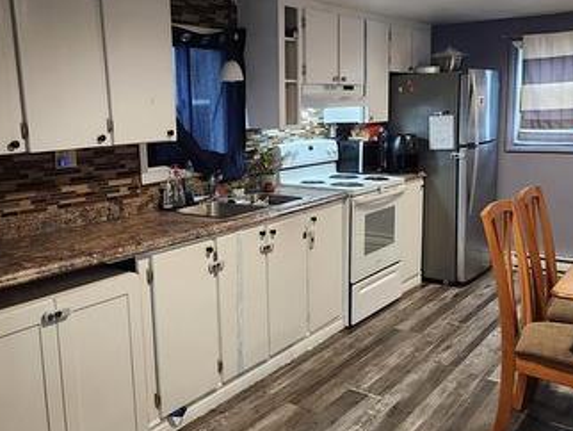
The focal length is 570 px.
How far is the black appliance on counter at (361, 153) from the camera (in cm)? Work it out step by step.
Edge pixels: (337, 155), (381, 155)
Actual span ≈ 34.9 cm
Span in the image = 381 - 337 = 44 px
Depth = focal length · actual span / span in the image = 570 · 34.9 / 44 = 452.1 cm
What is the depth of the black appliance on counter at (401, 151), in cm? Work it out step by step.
Edge pixels: (403, 133), (403, 174)
Actual span ≈ 32.2 cm
Span in the image = 174 - 133 = 41 px
Depth = focal length · actual span / span in the image = 570 · 32.2 / 41 = 447.7 cm
